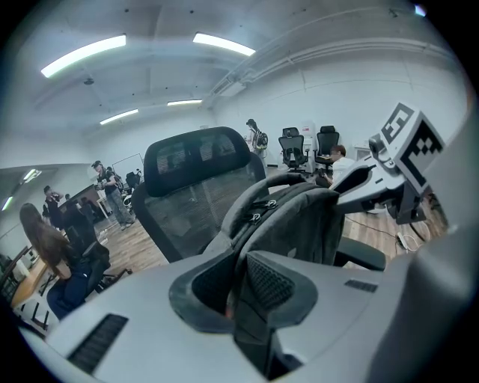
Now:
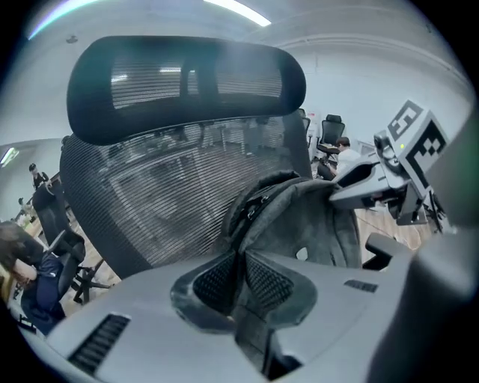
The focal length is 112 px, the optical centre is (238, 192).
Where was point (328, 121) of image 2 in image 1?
[323, 133]
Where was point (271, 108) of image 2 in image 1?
[229, 167]
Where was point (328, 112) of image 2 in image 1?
[321, 124]
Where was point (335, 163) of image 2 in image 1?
[332, 173]
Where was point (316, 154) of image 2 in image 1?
[316, 166]
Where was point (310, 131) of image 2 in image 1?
[307, 145]
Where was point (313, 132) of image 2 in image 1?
[310, 145]
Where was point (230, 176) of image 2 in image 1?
[211, 204]
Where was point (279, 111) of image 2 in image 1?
[234, 167]
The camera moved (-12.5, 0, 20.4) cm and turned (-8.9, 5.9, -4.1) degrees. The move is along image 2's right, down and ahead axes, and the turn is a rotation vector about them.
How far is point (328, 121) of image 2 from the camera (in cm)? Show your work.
Match in image 1: (323, 133)
Lens distortion: too large to triangulate
Depth ≈ 180.0 cm
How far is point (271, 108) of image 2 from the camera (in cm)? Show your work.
Match in image 1: (229, 167)
Lens distortion: too large to triangulate
Depth ≈ 17.3 cm
